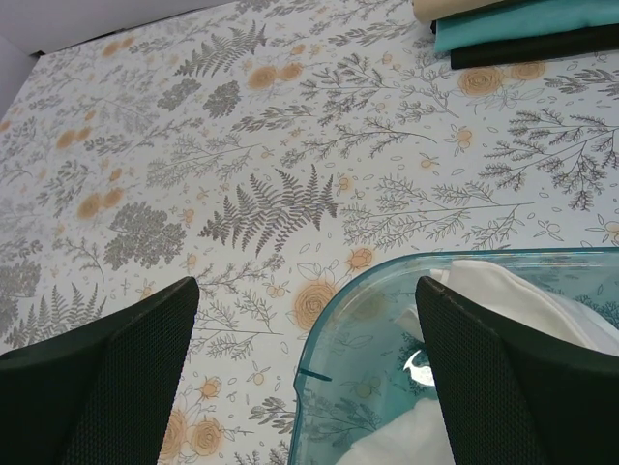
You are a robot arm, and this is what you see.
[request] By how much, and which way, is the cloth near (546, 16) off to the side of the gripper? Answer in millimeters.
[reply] right: 202
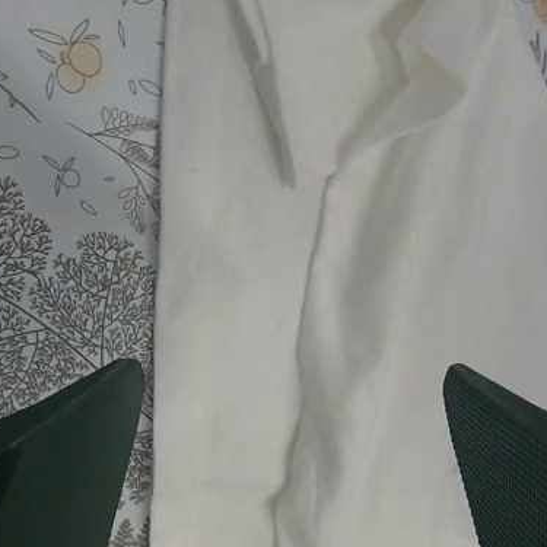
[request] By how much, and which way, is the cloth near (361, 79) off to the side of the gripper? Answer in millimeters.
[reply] right: 27
